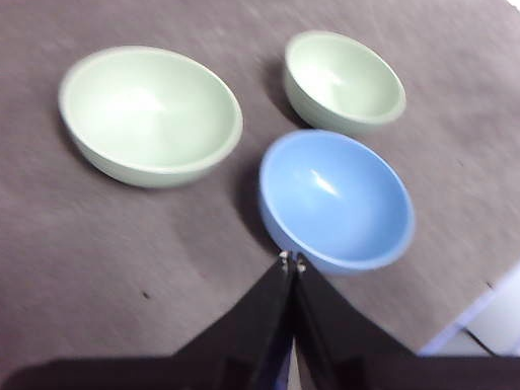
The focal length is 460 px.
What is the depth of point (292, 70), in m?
0.470
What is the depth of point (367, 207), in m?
0.432
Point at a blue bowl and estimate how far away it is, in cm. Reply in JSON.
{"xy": [336, 205], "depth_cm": 43.9}
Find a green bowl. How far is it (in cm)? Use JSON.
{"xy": [148, 114], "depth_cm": 42.6}
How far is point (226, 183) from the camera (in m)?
0.423
